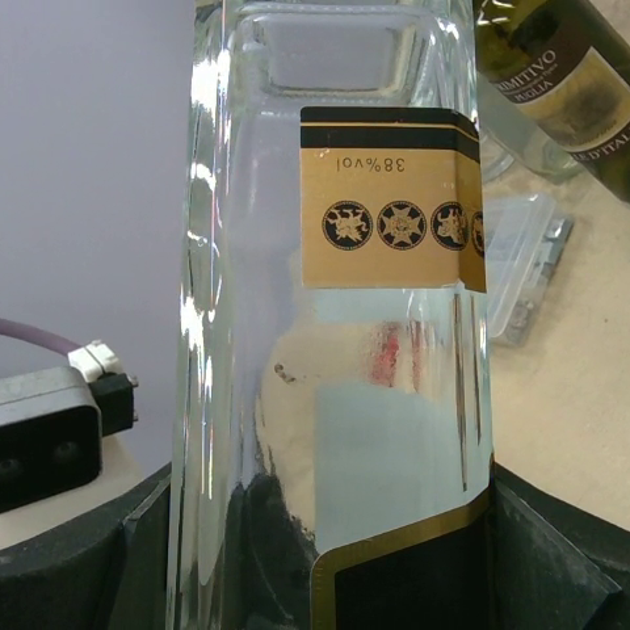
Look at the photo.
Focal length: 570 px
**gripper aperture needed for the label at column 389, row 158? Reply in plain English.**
Something like 3.6 centimetres.

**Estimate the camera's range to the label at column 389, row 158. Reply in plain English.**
About 11.2 centimetres.

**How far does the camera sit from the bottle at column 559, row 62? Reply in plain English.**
Estimated at 35.3 centimetres.

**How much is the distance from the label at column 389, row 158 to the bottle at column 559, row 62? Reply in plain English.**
About 30.2 centimetres, straight-line.

